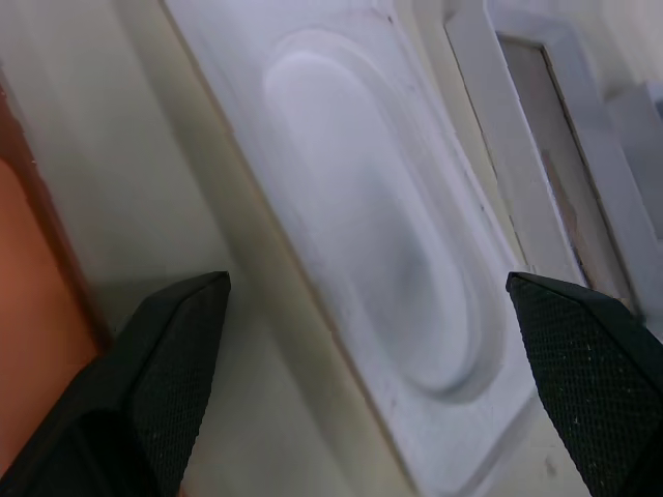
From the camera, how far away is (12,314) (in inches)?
3.04

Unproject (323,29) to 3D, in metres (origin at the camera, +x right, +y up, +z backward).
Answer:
(-0.003, 0.081, -0.149)

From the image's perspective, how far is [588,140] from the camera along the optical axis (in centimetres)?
24.5

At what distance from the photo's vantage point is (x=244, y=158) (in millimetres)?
120

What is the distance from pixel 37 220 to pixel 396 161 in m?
0.115

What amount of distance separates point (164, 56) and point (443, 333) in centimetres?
12.6

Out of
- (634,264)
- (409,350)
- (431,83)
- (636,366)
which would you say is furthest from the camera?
(634,264)

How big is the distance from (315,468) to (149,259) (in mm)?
70

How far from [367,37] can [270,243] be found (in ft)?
0.325

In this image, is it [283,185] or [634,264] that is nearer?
[283,185]

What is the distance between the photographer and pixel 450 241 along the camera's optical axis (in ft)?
0.527

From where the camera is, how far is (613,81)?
11.84 inches

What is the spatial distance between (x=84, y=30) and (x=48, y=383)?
90 mm

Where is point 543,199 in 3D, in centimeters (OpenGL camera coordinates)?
(10.2, 2.5, -19.7)

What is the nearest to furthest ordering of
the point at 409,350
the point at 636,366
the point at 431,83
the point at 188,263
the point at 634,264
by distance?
the point at 636,366
the point at 188,263
the point at 409,350
the point at 431,83
the point at 634,264

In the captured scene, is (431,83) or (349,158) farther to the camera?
(431,83)

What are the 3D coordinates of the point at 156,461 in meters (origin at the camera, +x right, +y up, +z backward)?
(-0.027, -0.033, -0.062)

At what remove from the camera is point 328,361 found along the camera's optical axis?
0.385ft

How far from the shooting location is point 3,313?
76 mm

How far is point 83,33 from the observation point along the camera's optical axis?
0.107 meters

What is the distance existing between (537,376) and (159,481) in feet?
0.253

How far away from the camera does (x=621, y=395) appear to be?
6.3cm

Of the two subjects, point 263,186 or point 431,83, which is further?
point 431,83
